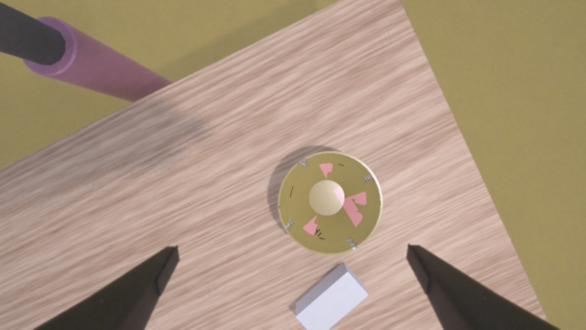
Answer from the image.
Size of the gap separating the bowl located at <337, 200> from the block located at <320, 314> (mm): 36
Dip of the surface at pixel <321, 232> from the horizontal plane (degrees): 52
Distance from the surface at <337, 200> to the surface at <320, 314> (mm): 170
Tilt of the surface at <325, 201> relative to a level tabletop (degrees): 0
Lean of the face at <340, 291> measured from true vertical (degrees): 90
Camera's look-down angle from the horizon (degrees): 88
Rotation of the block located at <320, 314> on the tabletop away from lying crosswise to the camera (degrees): 42
